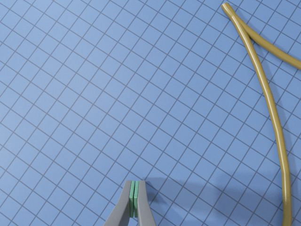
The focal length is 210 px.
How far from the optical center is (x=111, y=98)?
15.5 cm

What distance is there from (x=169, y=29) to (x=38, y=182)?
14.9 centimetres

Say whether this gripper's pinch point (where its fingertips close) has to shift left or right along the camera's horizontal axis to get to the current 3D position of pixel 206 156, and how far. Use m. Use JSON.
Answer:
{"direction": "right", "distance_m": 0.050}

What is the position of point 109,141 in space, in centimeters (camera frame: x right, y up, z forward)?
(-3.0, -2.1, 15.2)

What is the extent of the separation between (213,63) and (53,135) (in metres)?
0.130

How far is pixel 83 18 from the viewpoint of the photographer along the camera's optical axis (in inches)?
6.42

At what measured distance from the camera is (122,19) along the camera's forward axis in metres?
0.162

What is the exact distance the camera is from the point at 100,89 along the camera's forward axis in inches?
6.15

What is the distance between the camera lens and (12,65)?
160mm

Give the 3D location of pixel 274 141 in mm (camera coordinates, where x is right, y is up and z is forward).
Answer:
(89, -21, 149)

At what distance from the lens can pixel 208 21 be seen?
0.527 feet

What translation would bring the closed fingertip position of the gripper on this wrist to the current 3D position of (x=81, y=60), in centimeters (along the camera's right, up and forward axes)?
(-4.2, 9.3, 1.6)

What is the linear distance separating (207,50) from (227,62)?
18 mm

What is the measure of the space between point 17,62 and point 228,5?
0.543 feet

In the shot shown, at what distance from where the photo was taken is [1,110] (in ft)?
0.512

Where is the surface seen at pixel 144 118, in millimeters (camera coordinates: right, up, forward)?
(-5, -4, 153)

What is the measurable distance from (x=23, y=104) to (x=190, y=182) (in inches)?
5.31

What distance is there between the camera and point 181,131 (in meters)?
0.152

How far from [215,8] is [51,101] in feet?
0.474

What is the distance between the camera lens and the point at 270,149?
149 mm

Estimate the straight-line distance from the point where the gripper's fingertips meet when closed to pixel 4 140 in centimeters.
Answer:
10.3
